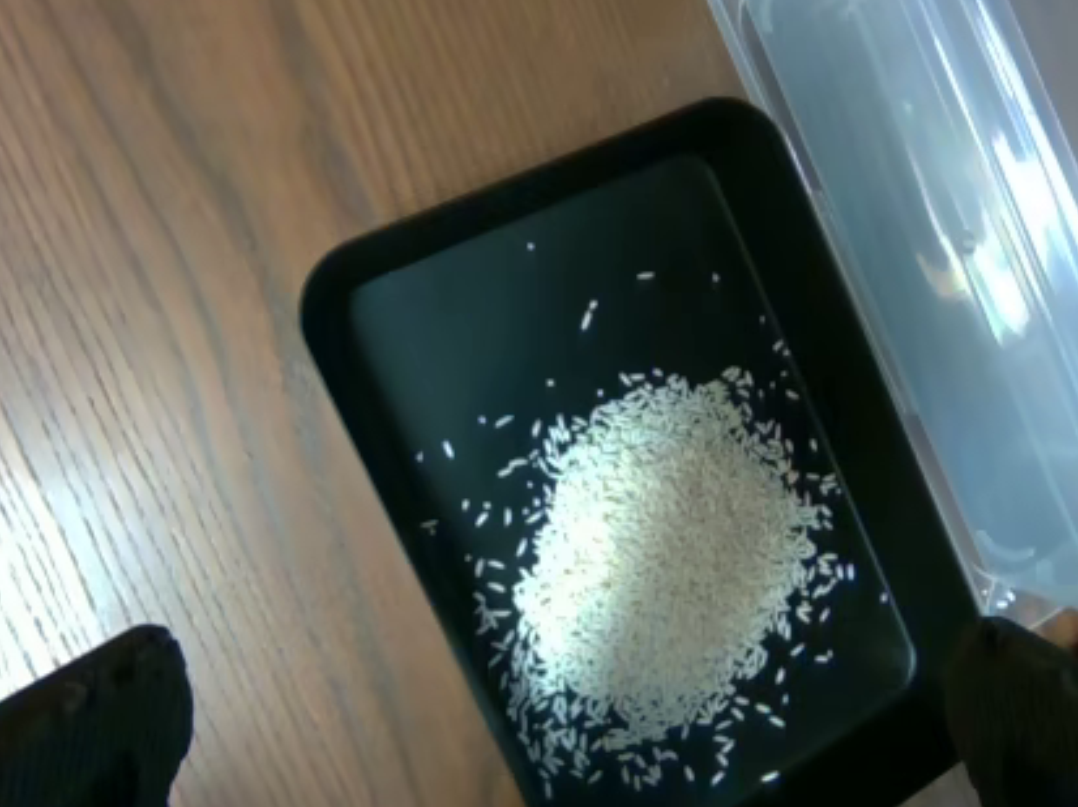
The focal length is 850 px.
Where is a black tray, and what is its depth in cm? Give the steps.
Location: (374, 312)
Edges: (435, 609), (894, 415)
Size in the image = √((894 - 435)² + (609 - 415)²) = 498 px
Actual size ≈ 19.0 cm
Distance from the camera = focal length · actual size / size in the image = 850 · 19.0 / 498 = 32.4 cm
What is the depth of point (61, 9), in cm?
28.0
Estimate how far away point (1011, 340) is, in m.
0.29
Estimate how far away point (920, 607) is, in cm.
35.2
